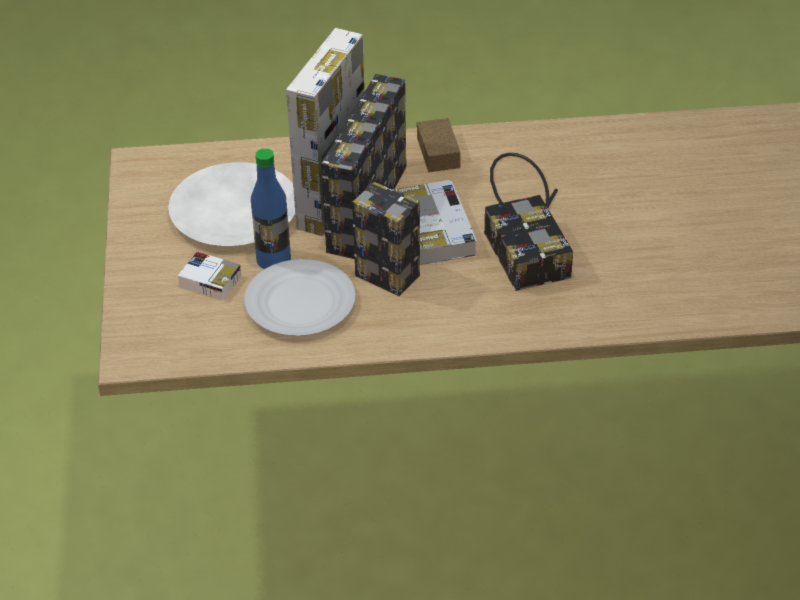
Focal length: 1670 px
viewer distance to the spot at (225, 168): 9.9 feet.
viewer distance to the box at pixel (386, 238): 9.0 feet.
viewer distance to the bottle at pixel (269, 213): 9.1 feet.
